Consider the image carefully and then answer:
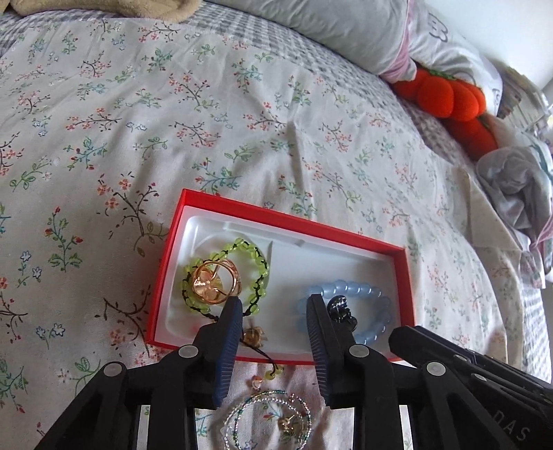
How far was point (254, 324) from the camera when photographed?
0.478 ft

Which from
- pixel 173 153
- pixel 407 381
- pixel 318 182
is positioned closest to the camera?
pixel 407 381

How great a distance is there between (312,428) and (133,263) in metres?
0.182

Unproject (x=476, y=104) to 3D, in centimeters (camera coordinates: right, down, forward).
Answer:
(63.1, -40.7, 53.9)

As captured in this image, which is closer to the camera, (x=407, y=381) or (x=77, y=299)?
(x=407, y=381)

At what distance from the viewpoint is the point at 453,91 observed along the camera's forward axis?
1.792 ft

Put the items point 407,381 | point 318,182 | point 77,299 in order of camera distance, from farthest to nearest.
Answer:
1. point 318,182
2. point 77,299
3. point 407,381

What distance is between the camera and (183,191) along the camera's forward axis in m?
0.145

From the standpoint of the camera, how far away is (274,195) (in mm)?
239

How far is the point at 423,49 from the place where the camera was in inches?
21.32

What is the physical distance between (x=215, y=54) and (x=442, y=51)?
29.93 inches

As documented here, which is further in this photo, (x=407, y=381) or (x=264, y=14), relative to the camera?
(x=264, y=14)

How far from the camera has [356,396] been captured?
6.4 cm

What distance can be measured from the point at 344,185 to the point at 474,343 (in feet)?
1.014

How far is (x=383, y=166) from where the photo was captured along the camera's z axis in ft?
1.279

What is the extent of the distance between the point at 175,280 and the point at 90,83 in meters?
0.302

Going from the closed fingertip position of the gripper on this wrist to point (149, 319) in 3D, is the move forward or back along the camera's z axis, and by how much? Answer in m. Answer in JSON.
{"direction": "back", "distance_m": 0.024}

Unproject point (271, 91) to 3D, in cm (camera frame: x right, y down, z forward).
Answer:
(-0.8, -19.8, 31.9)

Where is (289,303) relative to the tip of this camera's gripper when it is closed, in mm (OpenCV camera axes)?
(8, 11, 29)

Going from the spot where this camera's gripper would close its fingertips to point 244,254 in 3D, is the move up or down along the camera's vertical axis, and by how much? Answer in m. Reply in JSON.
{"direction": "up", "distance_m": 0.021}

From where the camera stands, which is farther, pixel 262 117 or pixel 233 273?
pixel 262 117

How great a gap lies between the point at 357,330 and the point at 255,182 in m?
0.159

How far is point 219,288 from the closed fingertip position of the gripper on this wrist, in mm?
38

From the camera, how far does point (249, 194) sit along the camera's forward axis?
0.748 feet

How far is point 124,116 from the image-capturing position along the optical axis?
213 millimetres

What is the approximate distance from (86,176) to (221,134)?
154 millimetres

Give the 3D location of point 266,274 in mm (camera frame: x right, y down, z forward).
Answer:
(-7, 27, 162)
